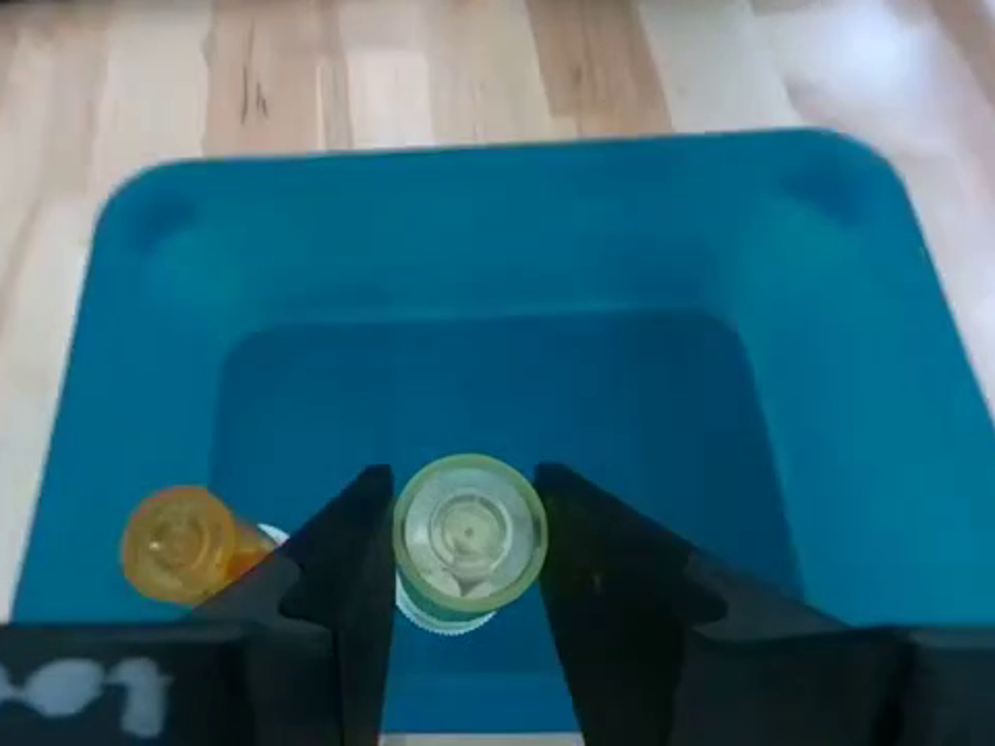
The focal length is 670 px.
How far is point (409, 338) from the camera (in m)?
0.21
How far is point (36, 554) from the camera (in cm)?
12.5
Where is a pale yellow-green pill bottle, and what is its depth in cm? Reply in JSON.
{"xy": [467, 531], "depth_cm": 9.2}
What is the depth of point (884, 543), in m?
0.15
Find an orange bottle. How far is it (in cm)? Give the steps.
Position in the image: (183, 543)
Opposite edges: (165, 601), (221, 502)
Size in the image = sqrt((221 - 165)**2 + (601 - 502)**2) = 114 px
Physical size ~ 2.1 cm
Depth = focal length * physical size / size in the image = 670 * 2.1 / 114 = 12.3 cm
